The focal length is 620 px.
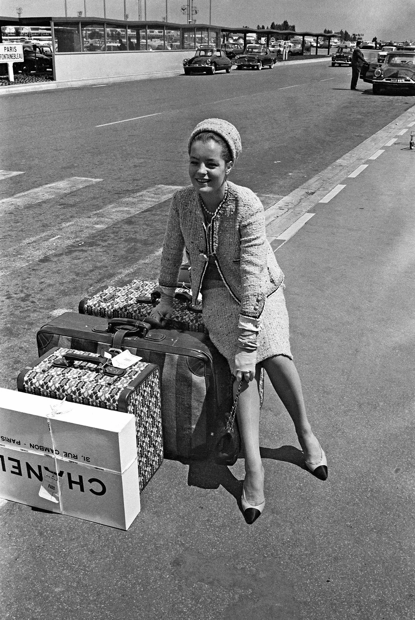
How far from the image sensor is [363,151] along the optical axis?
1248 centimetres

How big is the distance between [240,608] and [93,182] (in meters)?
7.97

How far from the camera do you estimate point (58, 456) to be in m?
2.73

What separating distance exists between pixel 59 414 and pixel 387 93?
88.9ft

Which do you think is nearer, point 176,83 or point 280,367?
point 280,367

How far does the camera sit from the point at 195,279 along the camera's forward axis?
313 cm

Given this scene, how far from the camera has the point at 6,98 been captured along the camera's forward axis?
2312 centimetres

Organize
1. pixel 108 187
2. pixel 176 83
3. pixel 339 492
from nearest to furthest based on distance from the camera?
pixel 339 492 → pixel 108 187 → pixel 176 83

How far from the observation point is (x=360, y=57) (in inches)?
1072

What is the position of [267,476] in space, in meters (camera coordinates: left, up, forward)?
(-0.31, -0.85, 3.15)

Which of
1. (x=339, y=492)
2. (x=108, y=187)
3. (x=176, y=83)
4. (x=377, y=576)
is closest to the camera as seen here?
(x=377, y=576)

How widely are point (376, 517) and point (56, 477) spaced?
4.84ft

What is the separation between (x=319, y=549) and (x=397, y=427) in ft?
3.67

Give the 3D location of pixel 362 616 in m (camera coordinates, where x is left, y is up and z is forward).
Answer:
(-0.59, -1.17, 2.35)

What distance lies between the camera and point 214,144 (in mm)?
2783

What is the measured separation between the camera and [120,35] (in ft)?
127

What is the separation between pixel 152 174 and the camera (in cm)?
1005

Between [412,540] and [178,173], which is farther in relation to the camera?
[178,173]

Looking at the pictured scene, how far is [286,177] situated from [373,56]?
36549 millimetres

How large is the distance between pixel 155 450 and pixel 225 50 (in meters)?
60.5

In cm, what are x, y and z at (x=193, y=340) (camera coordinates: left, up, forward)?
(7, -15, 310)

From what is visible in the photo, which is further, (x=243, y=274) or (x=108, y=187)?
(x=108, y=187)

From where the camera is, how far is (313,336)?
4.66m
